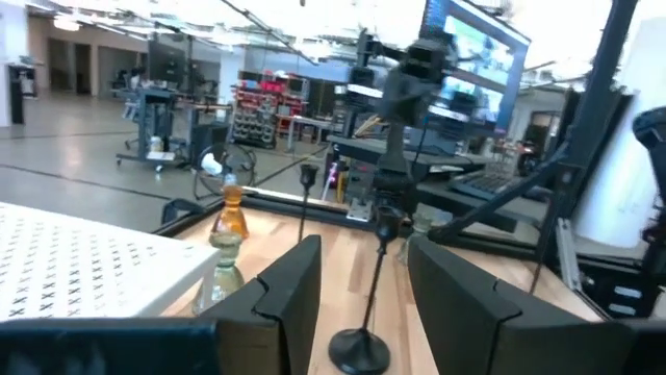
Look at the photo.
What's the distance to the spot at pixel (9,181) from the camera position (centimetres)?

237.7 centimetres

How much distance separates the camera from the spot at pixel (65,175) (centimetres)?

260.5 centimetres

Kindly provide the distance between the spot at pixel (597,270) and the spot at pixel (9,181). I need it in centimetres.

331.4 centimetres

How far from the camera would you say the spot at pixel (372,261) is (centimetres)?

47.7 centimetres

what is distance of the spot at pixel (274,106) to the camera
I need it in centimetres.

384.2 centimetres

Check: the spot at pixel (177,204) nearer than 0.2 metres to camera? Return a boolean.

false

